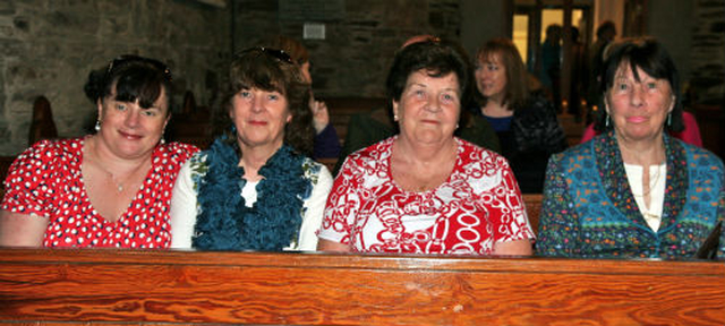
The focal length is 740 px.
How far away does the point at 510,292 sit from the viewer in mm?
1739

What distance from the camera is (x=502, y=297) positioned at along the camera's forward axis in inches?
68.4

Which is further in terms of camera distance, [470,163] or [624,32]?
[624,32]

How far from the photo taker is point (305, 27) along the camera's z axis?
10.1 metres

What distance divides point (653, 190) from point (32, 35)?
142 inches

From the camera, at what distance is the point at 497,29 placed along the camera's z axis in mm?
10203

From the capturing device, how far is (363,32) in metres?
10.2

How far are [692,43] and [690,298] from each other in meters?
9.44

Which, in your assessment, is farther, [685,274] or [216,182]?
[216,182]

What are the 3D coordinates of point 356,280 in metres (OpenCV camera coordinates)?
(-0.01, 0.28, 1.75)

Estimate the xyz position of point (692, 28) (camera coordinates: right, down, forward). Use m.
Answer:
(4.55, -1.85, 10.12)

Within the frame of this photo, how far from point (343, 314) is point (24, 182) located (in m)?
1.18

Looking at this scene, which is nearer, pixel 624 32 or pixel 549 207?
pixel 549 207

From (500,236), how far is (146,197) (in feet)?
3.81

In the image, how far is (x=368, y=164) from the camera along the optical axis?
237 cm

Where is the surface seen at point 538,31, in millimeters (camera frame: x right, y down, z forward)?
(2443, -1830, 10203)

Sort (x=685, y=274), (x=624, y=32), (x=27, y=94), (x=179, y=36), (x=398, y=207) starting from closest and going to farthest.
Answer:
(x=685, y=274), (x=398, y=207), (x=27, y=94), (x=179, y=36), (x=624, y=32)

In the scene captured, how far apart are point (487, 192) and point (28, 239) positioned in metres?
1.43

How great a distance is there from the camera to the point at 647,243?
233 cm

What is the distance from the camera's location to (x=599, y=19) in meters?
11.9

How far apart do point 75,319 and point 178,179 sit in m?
0.76

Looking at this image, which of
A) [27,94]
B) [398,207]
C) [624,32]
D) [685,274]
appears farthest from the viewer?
[624,32]

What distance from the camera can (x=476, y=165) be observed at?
2.32 metres
